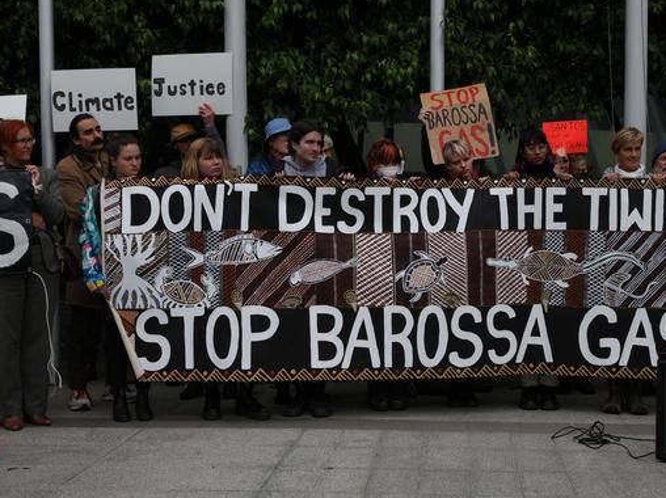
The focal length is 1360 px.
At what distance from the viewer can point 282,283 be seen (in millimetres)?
8967

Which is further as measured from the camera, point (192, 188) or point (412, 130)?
point (412, 130)

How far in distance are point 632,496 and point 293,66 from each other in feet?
20.5

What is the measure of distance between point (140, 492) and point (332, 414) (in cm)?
267

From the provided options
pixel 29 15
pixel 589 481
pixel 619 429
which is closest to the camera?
pixel 589 481

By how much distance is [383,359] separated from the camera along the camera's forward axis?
9010 millimetres

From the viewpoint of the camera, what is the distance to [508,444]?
7905 mm

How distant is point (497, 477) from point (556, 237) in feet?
8.46

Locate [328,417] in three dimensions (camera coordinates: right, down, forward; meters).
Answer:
(-0.03, 1.12, 9.04)

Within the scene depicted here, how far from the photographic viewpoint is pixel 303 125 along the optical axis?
29.9 ft

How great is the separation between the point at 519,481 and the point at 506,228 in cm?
261

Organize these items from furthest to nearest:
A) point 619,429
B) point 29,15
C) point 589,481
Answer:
point 29,15 → point 619,429 → point 589,481

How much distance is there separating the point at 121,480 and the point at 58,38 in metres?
6.35

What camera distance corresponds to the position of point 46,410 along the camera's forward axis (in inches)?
361

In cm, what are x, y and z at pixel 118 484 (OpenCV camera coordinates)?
(-108, 118, 683)

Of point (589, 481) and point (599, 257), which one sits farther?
point (599, 257)

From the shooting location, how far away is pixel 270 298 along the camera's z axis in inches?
353

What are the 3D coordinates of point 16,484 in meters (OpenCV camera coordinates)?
(-1.60, 1.19, 6.87)

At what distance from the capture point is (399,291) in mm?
9045

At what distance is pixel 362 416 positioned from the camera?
9.09 metres

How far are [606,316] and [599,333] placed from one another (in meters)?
0.12

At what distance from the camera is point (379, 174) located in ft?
30.4

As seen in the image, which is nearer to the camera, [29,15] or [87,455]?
[87,455]
